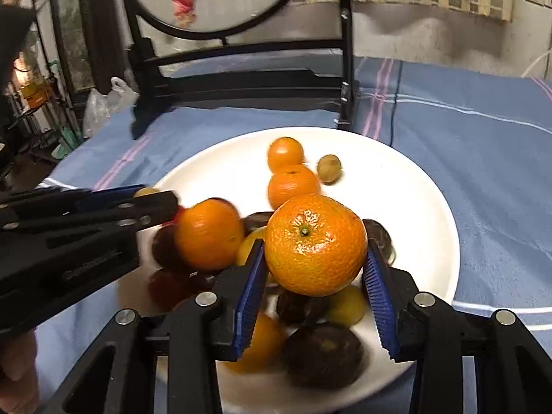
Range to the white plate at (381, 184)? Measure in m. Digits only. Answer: 0.238
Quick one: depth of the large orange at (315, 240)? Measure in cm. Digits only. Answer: 9.9
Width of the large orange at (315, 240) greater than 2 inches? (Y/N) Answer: N
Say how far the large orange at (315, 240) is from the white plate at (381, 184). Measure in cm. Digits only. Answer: 15.1
